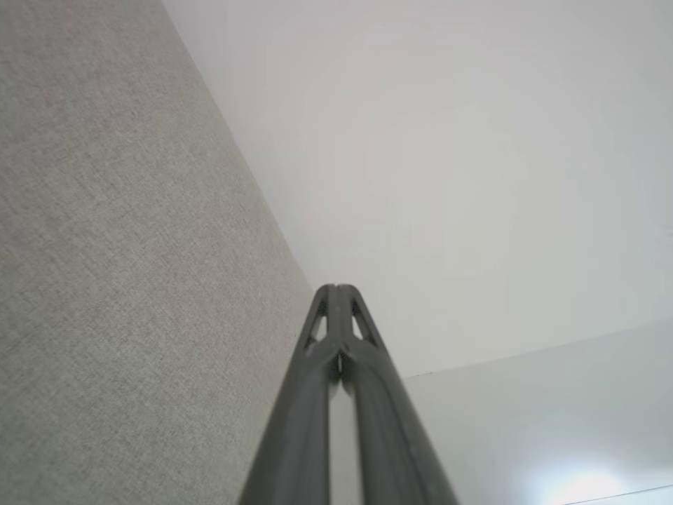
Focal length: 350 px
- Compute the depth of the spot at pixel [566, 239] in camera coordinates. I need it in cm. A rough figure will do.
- ~62 centimetres
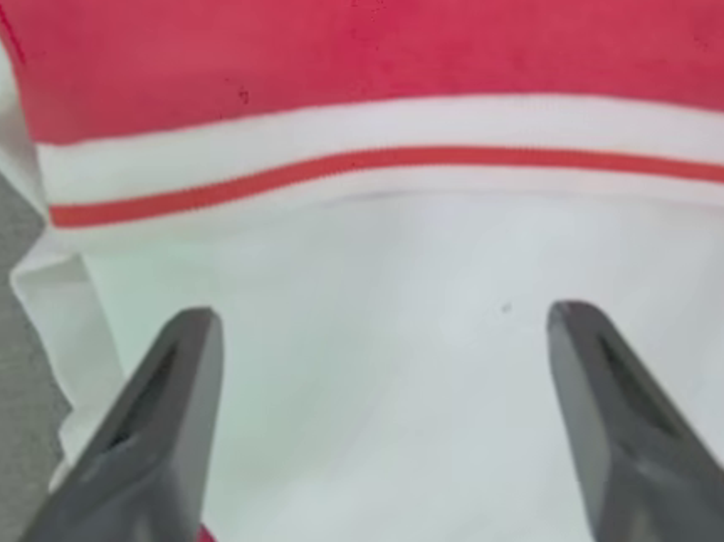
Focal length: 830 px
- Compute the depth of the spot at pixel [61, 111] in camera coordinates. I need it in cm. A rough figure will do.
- ~14 centimetres
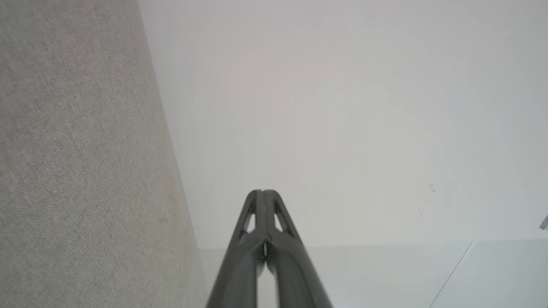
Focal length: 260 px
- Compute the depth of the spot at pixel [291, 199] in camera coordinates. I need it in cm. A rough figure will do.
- ~73 centimetres
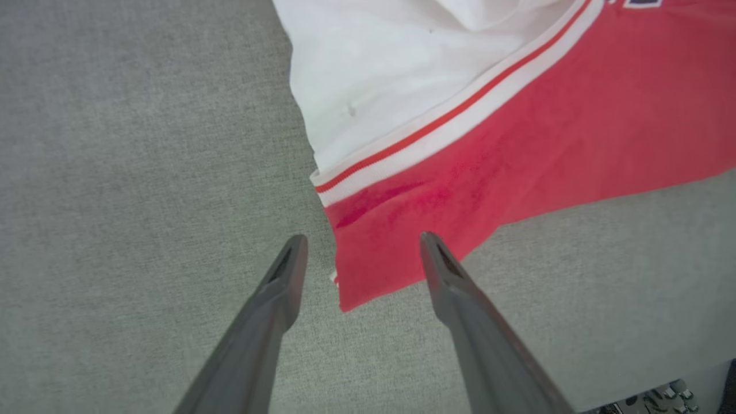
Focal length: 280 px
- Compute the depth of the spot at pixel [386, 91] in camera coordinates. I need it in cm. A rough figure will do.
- ~14 centimetres
